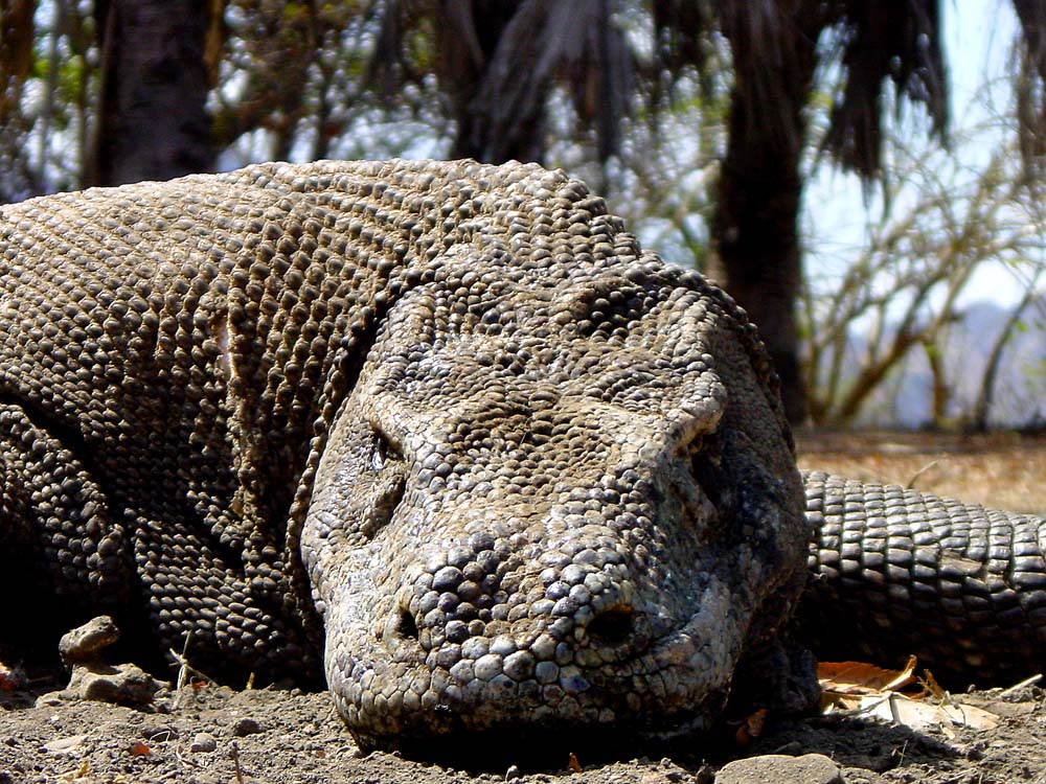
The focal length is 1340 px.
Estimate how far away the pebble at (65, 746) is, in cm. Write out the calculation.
Opposite edges: (44, 746), (86, 737)
Real size ≈ 8.3 cm
Size in the image = √((86 − 44)² + (746 − 737)²) = 43 px
Depth = focal length × real size / size in the image = 1340 × 8.3 / 43 = 258.7 cm
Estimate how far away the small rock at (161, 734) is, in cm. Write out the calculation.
Opposite edges: (138, 733), (178, 734)
Real size ≈ 7.9 cm
Size in the image = √((178 − 138)² + (734 − 733)²) = 40 px
Depth = focal length × real size / size in the image = 1340 × 7.9 / 40 = 264.6 cm
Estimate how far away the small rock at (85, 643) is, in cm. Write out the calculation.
Opposite edges: (60, 656), (117, 626)
Real size ≈ 16.1 cm
Size in the image = √((117 − 60)² + (656 − 626)²) = 64 px
Depth = focal length × real size / size in the image = 1340 × 16.1 / 64 = 337.1 cm
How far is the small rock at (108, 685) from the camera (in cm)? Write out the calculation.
Opposite edges: (70, 676), (159, 689)
Real size ≈ 20.4 cm
Size in the image = √((159 − 70)² + (689 − 676)²) = 90 px
Depth = focal length × real size / size in the image = 1340 × 20.4 / 90 = 303.7 cm
